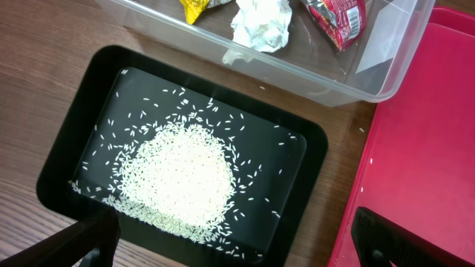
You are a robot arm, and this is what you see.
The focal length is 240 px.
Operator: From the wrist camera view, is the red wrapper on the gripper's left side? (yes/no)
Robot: No.
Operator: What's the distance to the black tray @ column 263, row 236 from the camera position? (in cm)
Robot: 28.4
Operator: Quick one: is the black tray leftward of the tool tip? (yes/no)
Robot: No.
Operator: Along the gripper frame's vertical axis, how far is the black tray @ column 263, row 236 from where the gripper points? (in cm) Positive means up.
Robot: -16.1
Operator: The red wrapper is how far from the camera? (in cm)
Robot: 25.3
